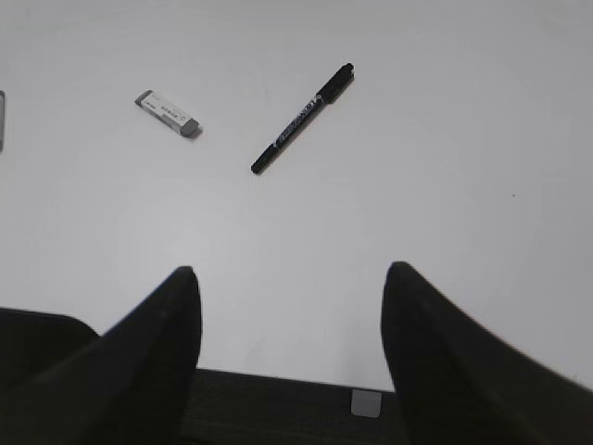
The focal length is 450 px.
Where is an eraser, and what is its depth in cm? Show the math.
Position in the image: (153, 102)
Opposite edges: (140, 94), (196, 133)
Size in pixels = sqrt((196 - 140)^2 + (133 - 94)^2) = 68 px
True size ≈ 6.1 cm
Distance = focal length * true size / size in pixels = 450 * 6.1 / 68 = 40.4 cm
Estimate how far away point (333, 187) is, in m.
0.364
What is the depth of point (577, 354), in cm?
31.1
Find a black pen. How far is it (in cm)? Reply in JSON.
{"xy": [328, 93], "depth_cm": 39.6}
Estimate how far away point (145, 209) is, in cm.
35.2
